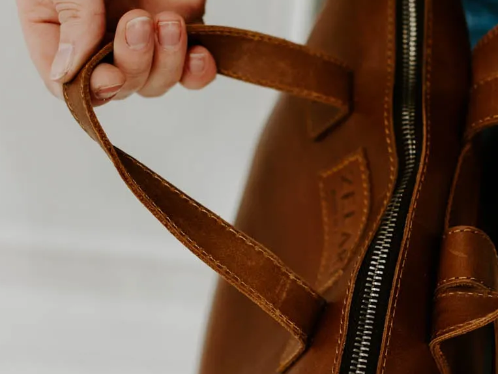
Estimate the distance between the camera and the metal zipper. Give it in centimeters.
43.7
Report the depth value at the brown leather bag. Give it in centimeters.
43.9
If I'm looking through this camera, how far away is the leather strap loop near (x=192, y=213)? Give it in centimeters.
43.9
